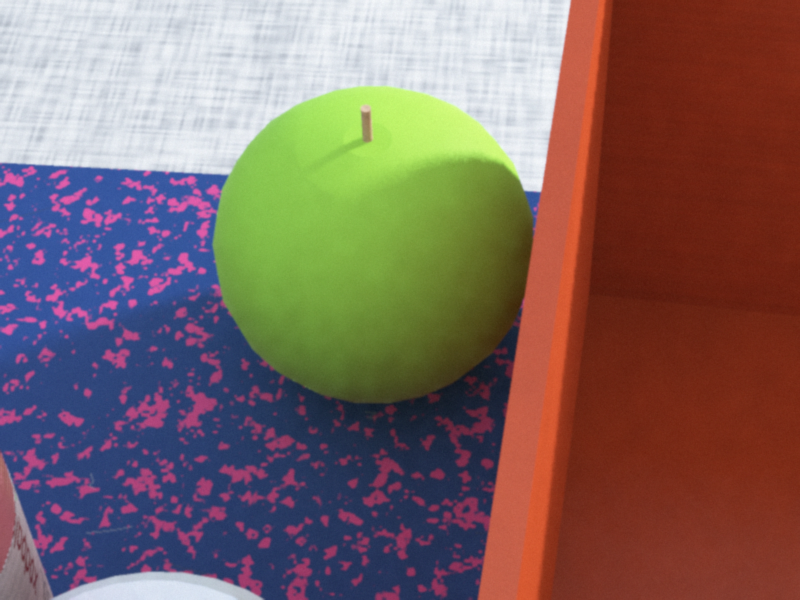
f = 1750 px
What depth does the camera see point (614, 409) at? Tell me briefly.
Maybe 45.6 centimetres.
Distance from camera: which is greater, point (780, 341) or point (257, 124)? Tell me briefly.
I'd go with point (257, 124).
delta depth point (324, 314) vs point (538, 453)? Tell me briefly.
Point (324, 314) is 16.2 centimetres farther back.
